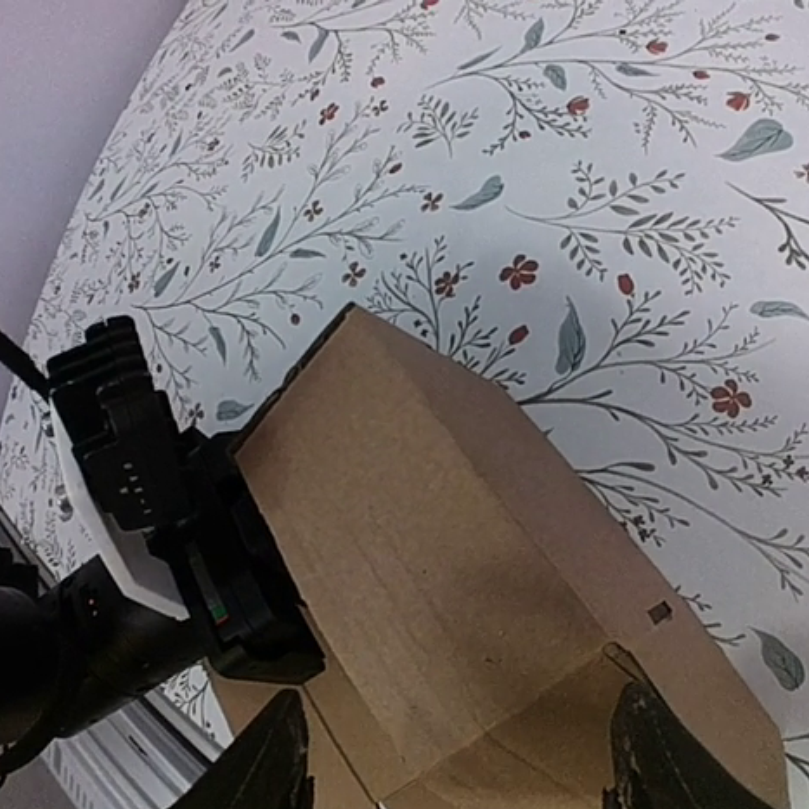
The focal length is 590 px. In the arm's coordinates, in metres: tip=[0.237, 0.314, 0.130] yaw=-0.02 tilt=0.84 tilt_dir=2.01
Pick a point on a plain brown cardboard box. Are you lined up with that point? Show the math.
Plain brown cardboard box: at (477, 596)
Where the gripper would land if it went straight down: (505, 695)
Error right in the image ≈ -0.005 m
Error up in the image ≈ 0.021 m
Image right, in the arm's axes = (cos(yaw), sin(yaw)) = (cos(-0.02), sin(-0.02)) = (1.000, -0.020)
Image up, in the arm's axes = (-sin(yaw), cos(yaw)) = (0.020, 1.000)
Move = error right * image right + error up * image up = -0.005 * (1.000, -0.020) + 0.021 * (0.020, 1.000) = (-0.005, 0.021) m
New position = tip + move = (0.237, 0.314) + (-0.005, 0.021) = (0.232, 0.335) m
Length of the move = sqrt((-0.005)^2 + 0.021^2) = 0.022 m
Lined up (within 0.02 m)? 0.022 >= 0.02, so no
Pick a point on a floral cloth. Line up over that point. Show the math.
Floral cloth: at (700, 224)
Where the gripper would land if it went straight down: (505, 695)
Error right in the image ≈ 0.056 m
Error up in the image ≈ 0.157 m
Image right, in the arm's axes = (cos(yaw), sin(yaw)) = (cos(-0.02), sin(-0.02)) = (1.000, -0.020)
Image up, in the arm's axes = (-sin(yaw), cos(yaw)) = (0.020, 1.000)
Move = error right * image right + error up * image up = 0.056 * (1.000, -0.020) + 0.157 * (0.020, 1.000) = (0.059, 0.156) m
New position = tip + move = (0.237, 0.314) + (0.059, 0.156) = (0.296, 0.470) m
Length of the move = sqrt(0.059^2 + 0.156^2) = 0.167 m
Lined up already (within 0.02 m)? 0.167 >= 0.02, so no
